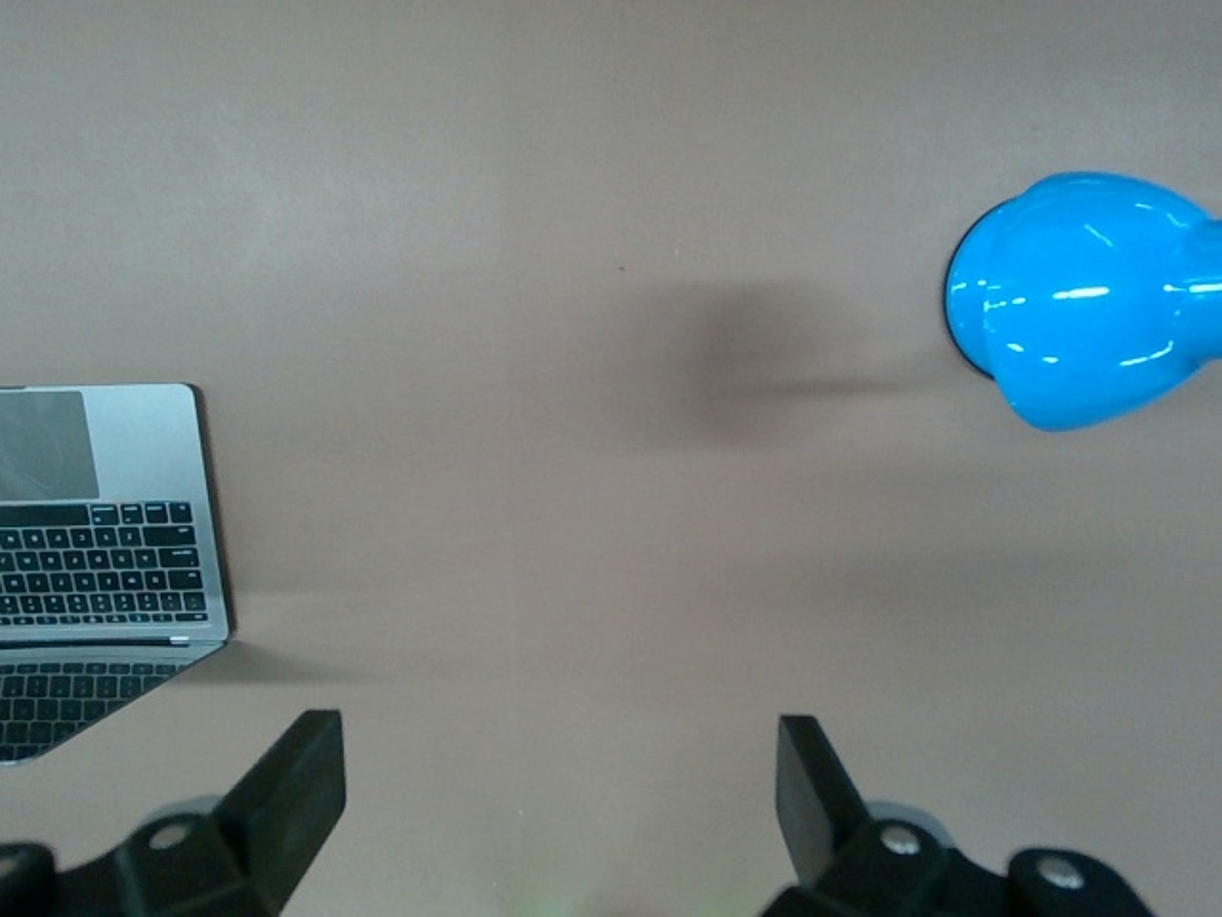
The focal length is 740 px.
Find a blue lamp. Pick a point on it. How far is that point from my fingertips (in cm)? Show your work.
Where the fingertips would meet: at (567, 730), depth: about 16.4 cm
Blue lamp: at (1083, 287), depth: about 31.6 cm
Forward = object depth - fingertip depth = 31.6 - 16.4 = 15.2 cm
Right of the fingertips: about 21.2 cm
Down from the fingertips: about -13.5 cm
Straight-line distance = sqrt(forward^2 + right^2 + down^2) = sqrt(15.2^2 + 21.2^2 + (-13.5)^2) = 29.4 cm
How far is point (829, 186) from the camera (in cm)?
53.2
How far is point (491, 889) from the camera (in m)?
0.654
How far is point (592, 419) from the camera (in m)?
0.567
